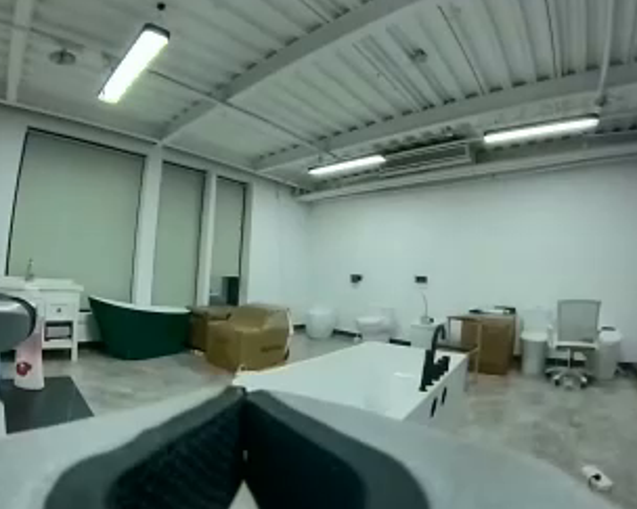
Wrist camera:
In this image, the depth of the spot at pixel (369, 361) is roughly two hundred thirty-three centimetres.
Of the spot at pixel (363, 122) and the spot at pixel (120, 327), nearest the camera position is the spot at pixel (120, 327).
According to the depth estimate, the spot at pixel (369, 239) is five hundred sixty-seven centimetres from the camera.
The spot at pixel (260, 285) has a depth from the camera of five hundred fifty centimetres.
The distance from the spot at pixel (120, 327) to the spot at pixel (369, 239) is four hundred eighteen centimetres.
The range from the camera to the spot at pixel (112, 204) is three hundred fifty-four centimetres.
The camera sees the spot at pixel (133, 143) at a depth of three hundred sixty-six centimetres.
